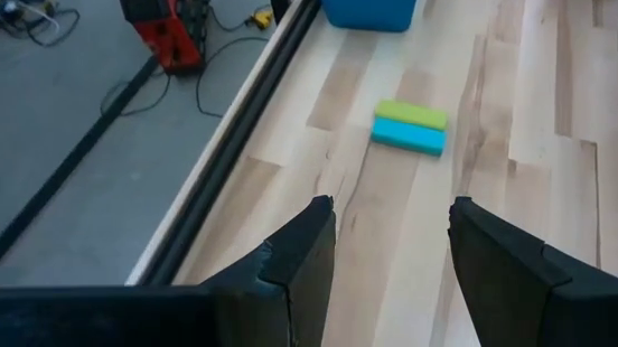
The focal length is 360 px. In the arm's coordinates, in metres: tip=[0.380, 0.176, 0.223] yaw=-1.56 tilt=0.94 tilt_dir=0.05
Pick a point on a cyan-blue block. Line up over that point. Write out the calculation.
Cyan-blue block: pixel (408, 136)
Going straight down, the gripper lands at: (391, 326)
Offset right in the image ≈ 0.026 m
Offset up in the image ≈ 0.177 m
Image right, in the arm's axes = (cos(yaw), sin(yaw)) = (cos(-1.56), sin(-1.56)) = (0.011, -1.000)
Image up, in the arm's axes = (-sin(yaw), cos(yaw)) = (1.000, 0.011)
Move = offset right * image right + offset up * image up = 0.026 * (0.011, -1.000) + 0.177 * (1.000, 0.011) = (0.177, -0.024) m
Goal = tip + move = (0.380, 0.176) + (0.177, -0.024) = (0.557, 0.152) m
Length of the move = sqrt(0.177^2 + (-0.024)^2) = 0.179 m
Already lined up (within 0.02 m)? 0.179 >= 0.02, so no
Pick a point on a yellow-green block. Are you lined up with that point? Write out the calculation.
Yellow-green block: pixel (403, 112)
Going straight down, the gripper lands at: (391, 326)
Offset right in the image ≈ 0.023 m
Offset up in the image ≈ 0.207 m
Image right, in the arm's axes = (cos(yaw), sin(yaw)) = (cos(-1.56), sin(-1.56)) = (0.011, -1.000)
Image up, in the arm's axes = (-sin(yaw), cos(yaw)) = (1.000, 0.011)
Move = offset right * image right + offset up * image up = 0.023 * (0.011, -1.000) + 0.207 * (1.000, 0.011) = (0.207, -0.021) m
Goal = tip + move = (0.380, 0.176) + (0.207, -0.021) = (0.587, 0.155) m
Length of the move = sqrt(0.207^2 + (-0.021)^2) = 0.208 m
Lined up (within 0.02 m)? 0.208 >= 0.02, so no
